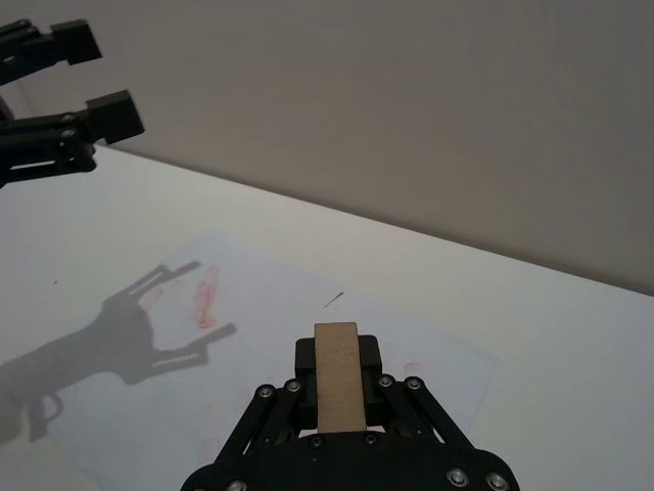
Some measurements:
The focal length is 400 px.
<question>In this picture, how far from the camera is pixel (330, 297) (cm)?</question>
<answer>Around 33 cm</answer>
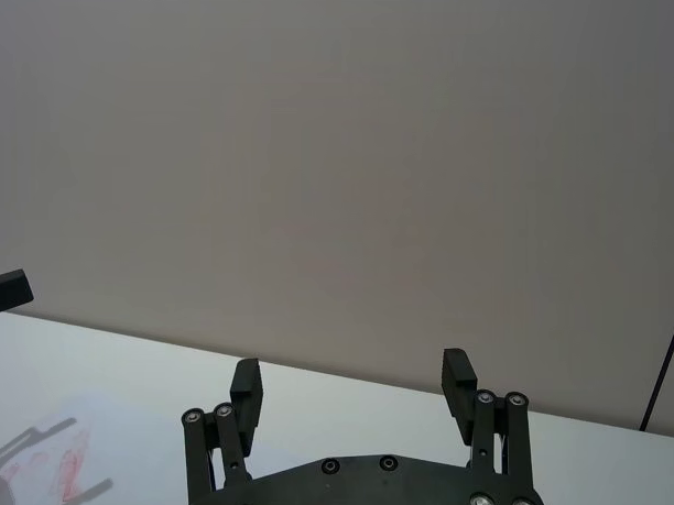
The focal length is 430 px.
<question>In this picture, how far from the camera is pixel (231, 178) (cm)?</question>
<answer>Around 41 cm</answer>
